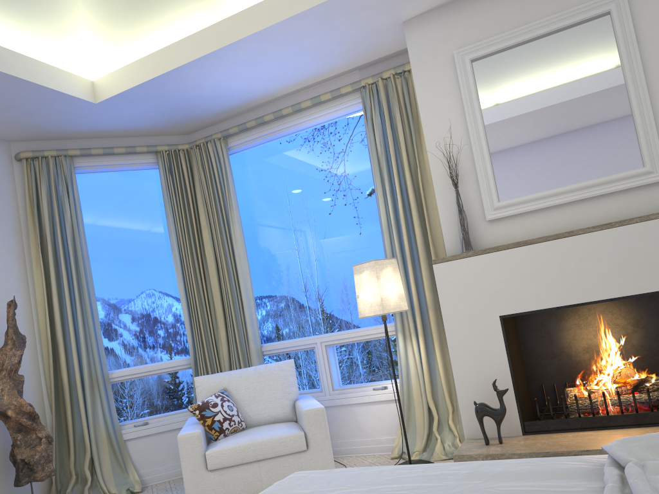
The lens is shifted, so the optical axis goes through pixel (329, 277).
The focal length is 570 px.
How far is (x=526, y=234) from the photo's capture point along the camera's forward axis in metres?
2.95

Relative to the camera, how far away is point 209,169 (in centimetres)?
424

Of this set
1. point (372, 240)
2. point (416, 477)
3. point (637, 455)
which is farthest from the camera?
point (372, 240)

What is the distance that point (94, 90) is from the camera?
141 inches

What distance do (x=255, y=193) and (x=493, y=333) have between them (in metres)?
2.11

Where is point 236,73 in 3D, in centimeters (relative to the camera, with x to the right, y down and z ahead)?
(-57, -126, 350)

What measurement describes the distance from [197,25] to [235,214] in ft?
4.27

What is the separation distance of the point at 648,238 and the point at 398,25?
5.84ft

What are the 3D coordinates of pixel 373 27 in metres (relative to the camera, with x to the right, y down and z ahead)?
(0.25, -1.42, 3.24)

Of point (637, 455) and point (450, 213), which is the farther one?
point (450, 213)

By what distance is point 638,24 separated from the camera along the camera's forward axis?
272 centimetres

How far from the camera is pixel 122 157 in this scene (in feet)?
13.7

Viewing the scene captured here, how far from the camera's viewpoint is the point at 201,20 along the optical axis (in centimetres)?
331

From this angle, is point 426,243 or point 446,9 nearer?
point 446,9

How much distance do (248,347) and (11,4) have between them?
2.49 m

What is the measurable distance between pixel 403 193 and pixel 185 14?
5.45ft

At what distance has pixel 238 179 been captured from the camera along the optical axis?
4.28 meters

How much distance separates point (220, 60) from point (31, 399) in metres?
2.48

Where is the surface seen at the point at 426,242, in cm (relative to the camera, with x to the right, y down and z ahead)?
(60, -21, 351)

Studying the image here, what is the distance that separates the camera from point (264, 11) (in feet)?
10.00

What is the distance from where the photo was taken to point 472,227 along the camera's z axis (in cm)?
307

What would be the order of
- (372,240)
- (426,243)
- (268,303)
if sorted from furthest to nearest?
(268,303) > (372,240) > (426,243)

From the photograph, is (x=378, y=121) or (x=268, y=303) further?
(x=268, y=303)
